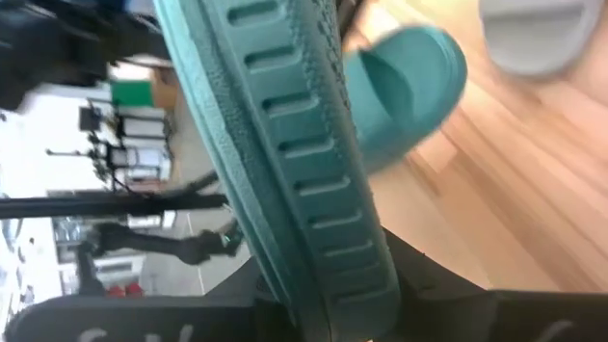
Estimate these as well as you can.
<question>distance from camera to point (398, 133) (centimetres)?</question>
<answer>24.8 centimetres</answer>
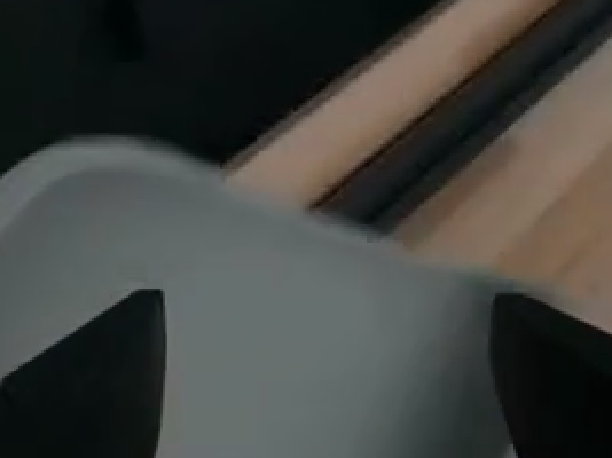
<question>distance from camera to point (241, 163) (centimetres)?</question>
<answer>23.7 centimetres</answer>
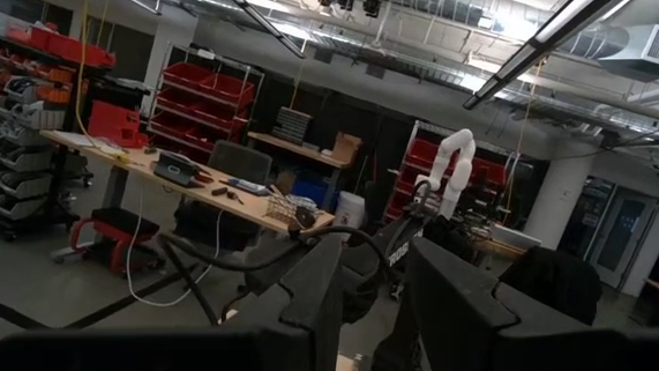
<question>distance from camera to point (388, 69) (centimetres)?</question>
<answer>481.3 centimetres</answer>
